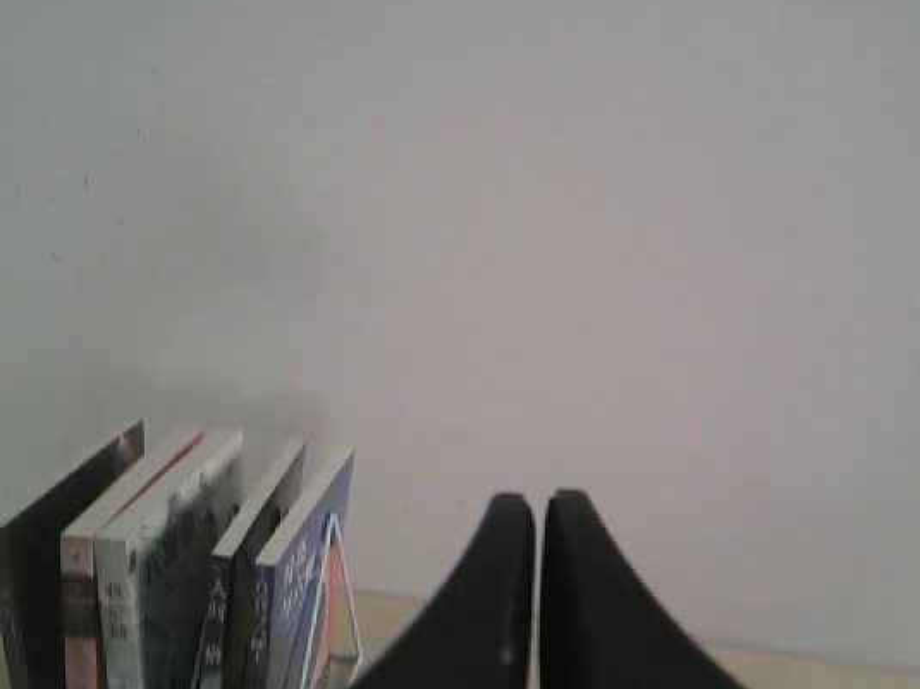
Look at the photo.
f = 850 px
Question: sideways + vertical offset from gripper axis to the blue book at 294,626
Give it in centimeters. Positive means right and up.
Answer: [-14.0, -26.0]

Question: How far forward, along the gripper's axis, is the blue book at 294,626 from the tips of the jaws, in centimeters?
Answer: 29.9

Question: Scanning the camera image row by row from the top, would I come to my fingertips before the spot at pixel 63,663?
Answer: yes

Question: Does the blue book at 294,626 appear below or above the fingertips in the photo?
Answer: below

